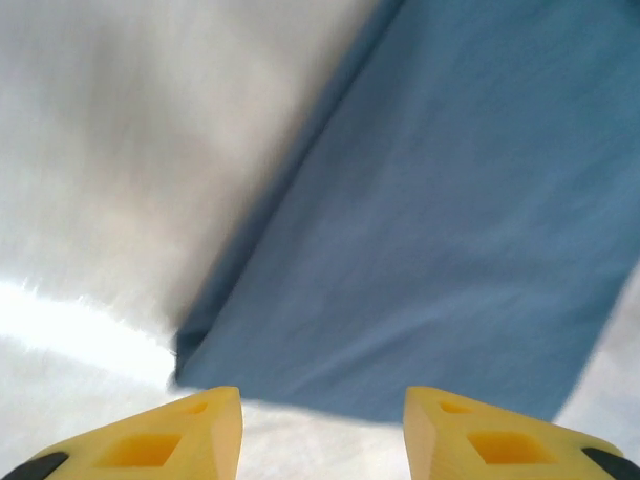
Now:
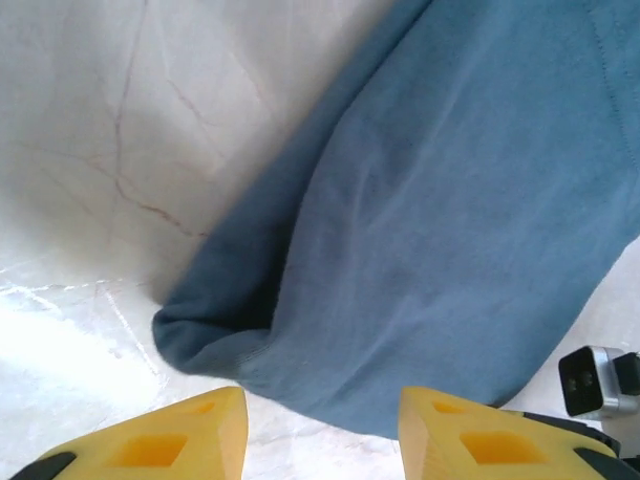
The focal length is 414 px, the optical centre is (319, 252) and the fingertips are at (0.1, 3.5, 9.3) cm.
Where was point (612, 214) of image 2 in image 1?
[622, 199]
